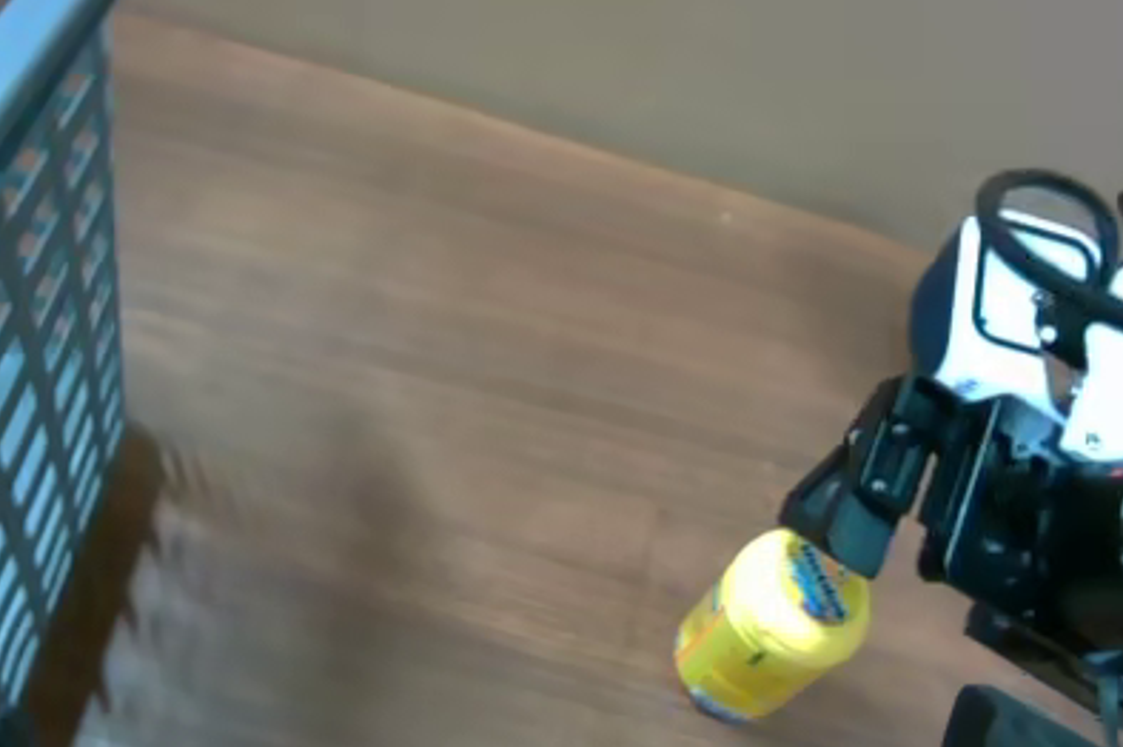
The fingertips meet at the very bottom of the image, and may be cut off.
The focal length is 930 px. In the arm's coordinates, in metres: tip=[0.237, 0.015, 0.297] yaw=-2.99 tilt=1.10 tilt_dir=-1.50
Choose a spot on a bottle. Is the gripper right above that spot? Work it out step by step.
Bottle: pixel (773, 622)
Going straight down, the gripper lands: below the image
Gap right in the image ≈ 0.154 m
Gap up in the image ≈ 0.120 m
Image right, in the arm's axes = (cos(yaw), sin(yaw)) = (cos(-2.99), sin(-2.99)) = (-0.989, -0.151)
Image up, in the arm's axes = (-sin(yaw), cos(yaw)) = (0.151, -0.989)
Move = gap right * image right + gap up * image up = 0.154 * (-0.989, -0.151) + 0.120 * (0.151, -0.989) = (-0.134, -0.142) m
Target = tip + move = (0.237, 0.015) + (-0.134, -0.142) = (0.103, -0.127) m
Distance to move = sqrt((-0.134)^2 + (-0.142)^2) = 0.195 m
Lined up (within 0.02 m)? 0.195 >= 0.02, so no
